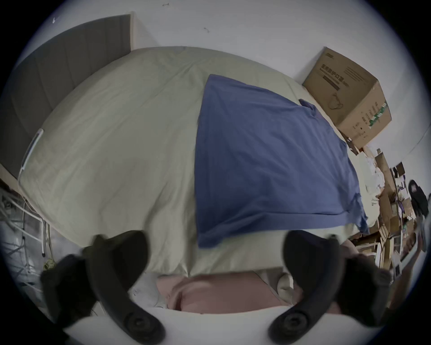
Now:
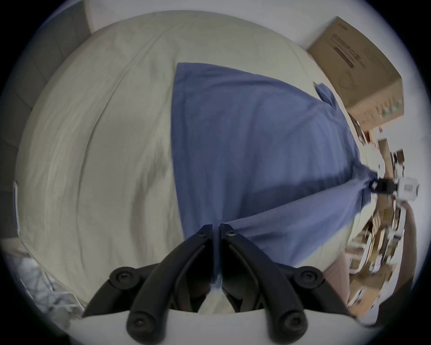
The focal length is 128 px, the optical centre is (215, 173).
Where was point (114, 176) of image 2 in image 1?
[175, 121]
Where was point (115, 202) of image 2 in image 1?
[172, 133]
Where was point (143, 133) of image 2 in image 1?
[196, 107]
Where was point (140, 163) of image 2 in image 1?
[194, 119]
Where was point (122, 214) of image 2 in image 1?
[175, 139]
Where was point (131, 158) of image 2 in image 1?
[188, 115]
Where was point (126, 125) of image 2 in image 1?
[185, 103]
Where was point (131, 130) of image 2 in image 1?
[188, 105]
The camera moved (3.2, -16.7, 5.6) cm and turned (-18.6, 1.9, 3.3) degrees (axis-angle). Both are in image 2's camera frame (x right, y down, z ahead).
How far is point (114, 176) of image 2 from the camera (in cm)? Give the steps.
Same point in image 1: (175, 121)
Lens distortion: too large to triangulate
Estimated depth ~ 12.6 cm
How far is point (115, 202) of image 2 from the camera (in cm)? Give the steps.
Same point in image 1: (172, 133)
Lens distortion: too large to triangulate
Estimated depth ~ 12.2 cm
